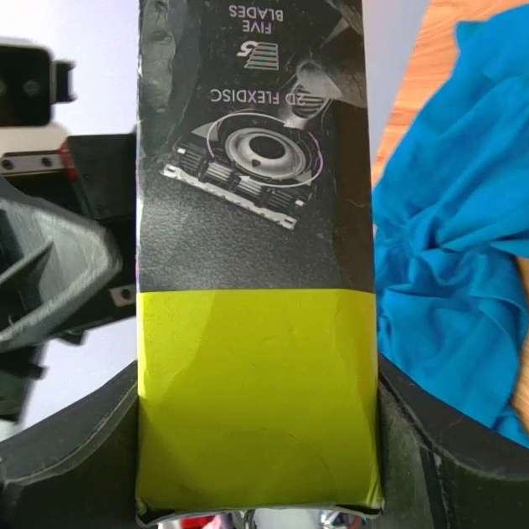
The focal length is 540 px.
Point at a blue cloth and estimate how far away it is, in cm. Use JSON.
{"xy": [500, 187], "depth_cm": 36.7}
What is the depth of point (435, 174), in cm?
45.1
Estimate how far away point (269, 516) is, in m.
0.715
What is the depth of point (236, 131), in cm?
11.3
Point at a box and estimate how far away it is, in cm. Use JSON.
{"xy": [255, 223], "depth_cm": 11.0}
